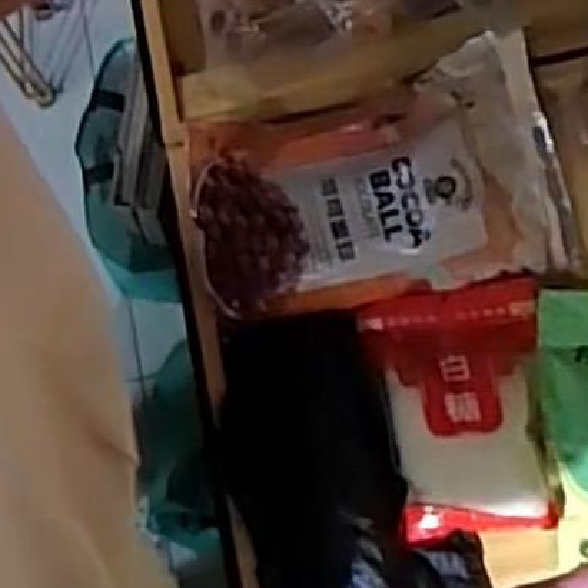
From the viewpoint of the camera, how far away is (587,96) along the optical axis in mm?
865

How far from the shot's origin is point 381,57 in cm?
90.6

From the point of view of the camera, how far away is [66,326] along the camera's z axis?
0.476 m

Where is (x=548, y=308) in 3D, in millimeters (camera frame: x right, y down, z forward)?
(208, 9, 889)

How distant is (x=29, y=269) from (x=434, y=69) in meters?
0.529

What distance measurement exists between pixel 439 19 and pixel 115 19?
89.2 cm

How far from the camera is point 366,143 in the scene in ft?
2.835

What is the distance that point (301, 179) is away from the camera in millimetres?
859

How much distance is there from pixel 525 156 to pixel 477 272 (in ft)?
0.345

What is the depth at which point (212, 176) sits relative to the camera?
0.862 m

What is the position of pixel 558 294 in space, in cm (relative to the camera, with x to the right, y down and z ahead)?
(21.7, -0.2, 89.2)

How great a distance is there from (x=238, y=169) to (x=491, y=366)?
25.9 cm

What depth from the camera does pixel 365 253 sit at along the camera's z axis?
0.861 meters

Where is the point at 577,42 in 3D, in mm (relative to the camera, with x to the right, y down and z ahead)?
(246, -218, 909)

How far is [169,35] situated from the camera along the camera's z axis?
948 millimetres

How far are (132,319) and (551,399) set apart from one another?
0.755 metres

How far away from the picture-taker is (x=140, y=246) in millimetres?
1374

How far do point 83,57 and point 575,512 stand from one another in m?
1.110
